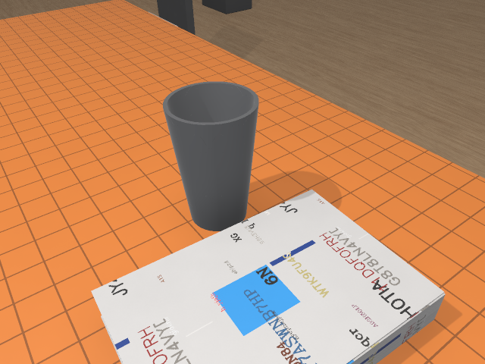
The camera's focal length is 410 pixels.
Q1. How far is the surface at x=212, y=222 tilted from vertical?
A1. 6°

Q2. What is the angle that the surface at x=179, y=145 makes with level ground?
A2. 84°

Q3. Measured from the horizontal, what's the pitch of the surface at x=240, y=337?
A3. 0°

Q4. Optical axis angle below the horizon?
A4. 37°

